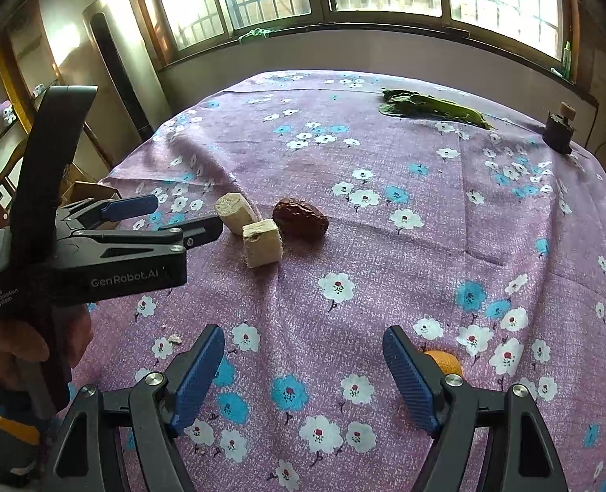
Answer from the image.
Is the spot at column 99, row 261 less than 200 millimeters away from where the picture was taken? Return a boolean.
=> true
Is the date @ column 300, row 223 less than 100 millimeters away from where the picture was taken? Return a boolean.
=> false
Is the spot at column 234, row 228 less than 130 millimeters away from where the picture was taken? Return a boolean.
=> false
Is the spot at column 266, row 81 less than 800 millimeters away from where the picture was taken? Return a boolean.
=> true
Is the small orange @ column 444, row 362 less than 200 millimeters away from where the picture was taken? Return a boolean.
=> true
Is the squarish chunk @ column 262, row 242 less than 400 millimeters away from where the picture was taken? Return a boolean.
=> true
